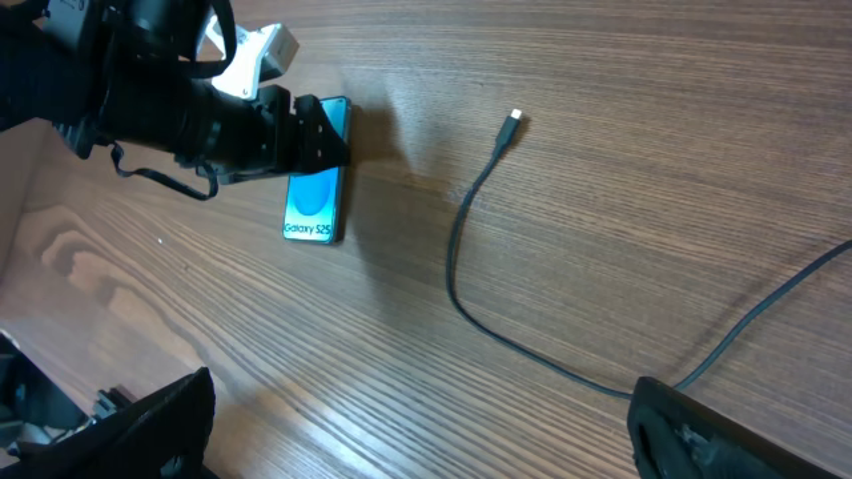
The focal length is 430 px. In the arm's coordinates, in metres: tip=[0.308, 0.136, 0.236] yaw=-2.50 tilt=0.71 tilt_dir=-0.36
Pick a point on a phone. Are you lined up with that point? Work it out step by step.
Phone: pixel (314, 190)
Where the gripper would land if lowered vertically: (565, 335)
Gap right in the image ~ -0.228 m
Gap up in the image ~ 0.131 m
Image right, in the arm's axes = (cos(yaw), sin(yaw)) = (cos(-2.50), sin(-2.50)) = (-0.801, -0.598)
Image up, in the arm's axes = (-sin(yaw), cos(yaw)) = (0.598, -0.801)
Move = gap right * image right + gap up * image up = -0.228 * (-0.801, -0.598) + 0.131 * (0.598, -0.801) = (0.261, 0.031) m
New position = tip + move = (0.308, 0.136) + (0.261, 0.031) = (0.569, 0.167) m
Distance to move = sqrt(0.261**2 + 0.031**2) = 0.263 m
Lined up (within 0.02 m)? 0.263 >= 0.02, so no
